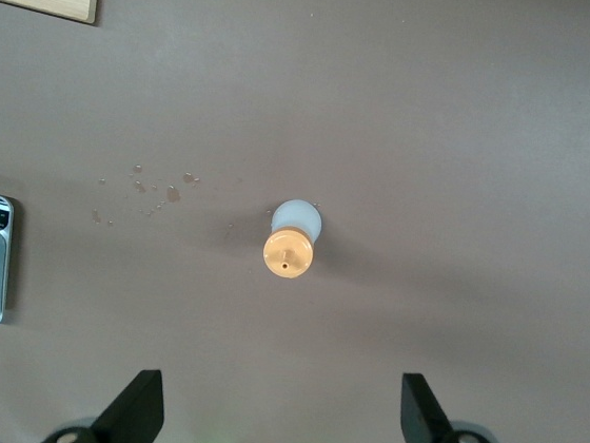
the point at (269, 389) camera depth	649 mm
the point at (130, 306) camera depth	635 mm
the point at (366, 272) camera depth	600 mm
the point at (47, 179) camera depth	604 mm
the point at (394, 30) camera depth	533 mm
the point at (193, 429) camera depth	673 mm
